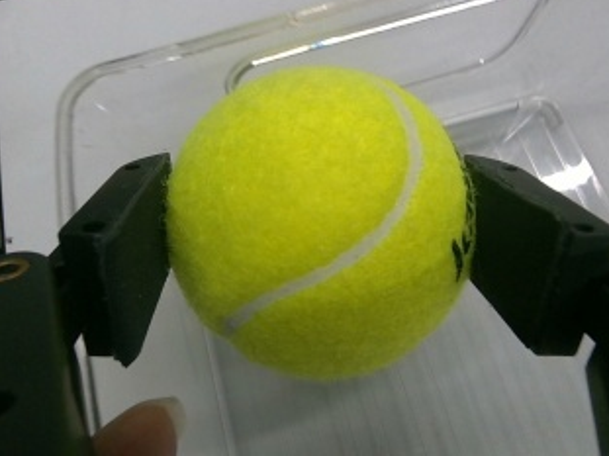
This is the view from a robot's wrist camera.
| distance from camera to the tennis ball (millimetres) | 78 |
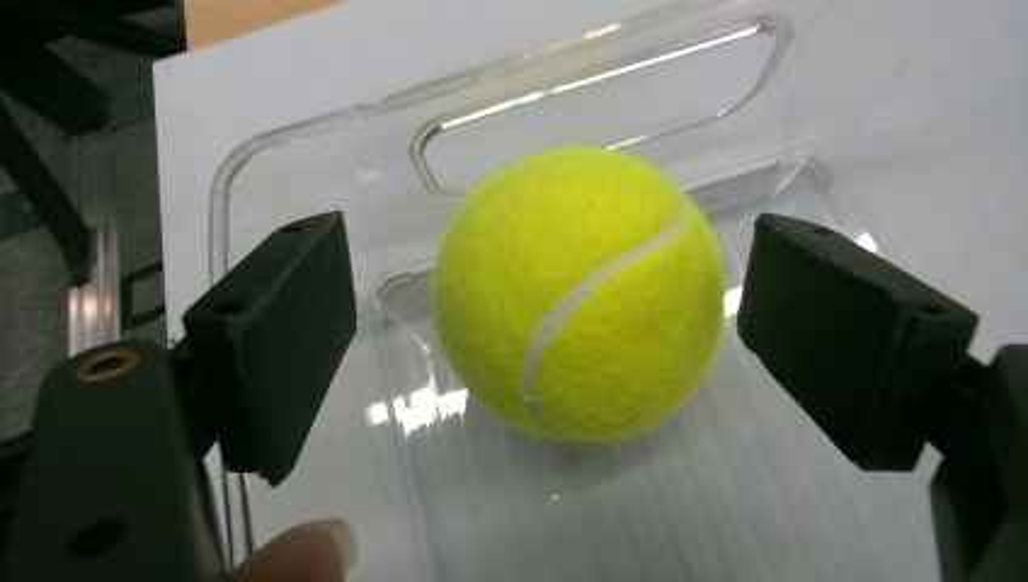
| distance from camera to the yellow-green tennis ball (millimetres) | 98 |
